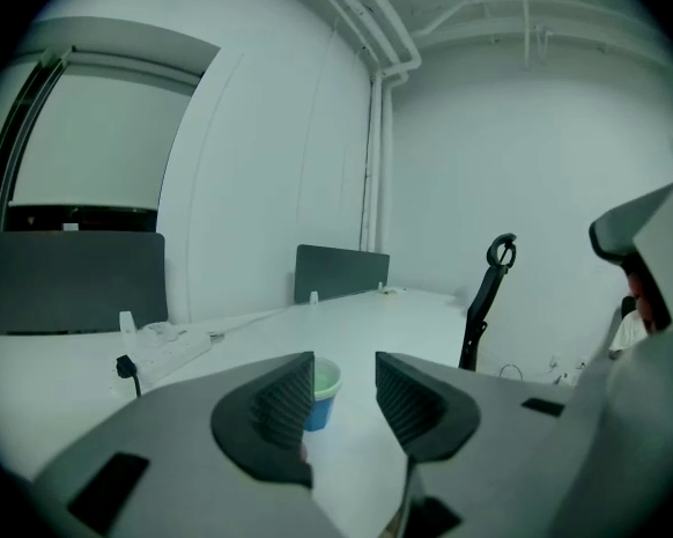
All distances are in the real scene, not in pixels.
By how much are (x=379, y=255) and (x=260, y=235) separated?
2.448ft

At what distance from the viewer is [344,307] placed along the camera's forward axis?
743mm

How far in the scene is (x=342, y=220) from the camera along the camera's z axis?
1026 millimetres

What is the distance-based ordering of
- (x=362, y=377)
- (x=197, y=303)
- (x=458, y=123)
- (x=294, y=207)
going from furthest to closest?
(x=458, y=123) > (x=294, y=207) > (x=197, y=303) > (x=362, y=377)

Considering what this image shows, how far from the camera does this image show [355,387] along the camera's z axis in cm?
27.5

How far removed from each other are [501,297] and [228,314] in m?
1.585

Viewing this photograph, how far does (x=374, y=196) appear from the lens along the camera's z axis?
1.139 meters

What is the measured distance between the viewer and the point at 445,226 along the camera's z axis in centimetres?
112.2

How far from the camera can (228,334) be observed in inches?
16.27

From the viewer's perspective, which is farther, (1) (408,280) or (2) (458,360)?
(1) (408,280)

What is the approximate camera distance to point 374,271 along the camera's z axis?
1.097m

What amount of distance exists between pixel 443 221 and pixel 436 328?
0.917m

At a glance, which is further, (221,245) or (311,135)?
(311,135)

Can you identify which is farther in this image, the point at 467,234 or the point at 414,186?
the point at 414,186

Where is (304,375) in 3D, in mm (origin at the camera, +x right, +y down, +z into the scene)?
(-18, 58, 87)

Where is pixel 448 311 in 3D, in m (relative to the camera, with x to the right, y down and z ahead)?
(0.529, 0.206, 0.729)

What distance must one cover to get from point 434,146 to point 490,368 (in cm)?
182.0

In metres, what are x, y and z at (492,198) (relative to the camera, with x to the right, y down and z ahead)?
(1.092, -0.507, 0.927)

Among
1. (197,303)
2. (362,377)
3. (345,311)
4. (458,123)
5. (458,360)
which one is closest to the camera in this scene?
(362,377)

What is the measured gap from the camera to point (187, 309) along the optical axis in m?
0.468

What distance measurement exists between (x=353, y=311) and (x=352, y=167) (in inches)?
35.52

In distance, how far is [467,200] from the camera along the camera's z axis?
1.024 metres

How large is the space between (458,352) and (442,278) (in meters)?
0.912
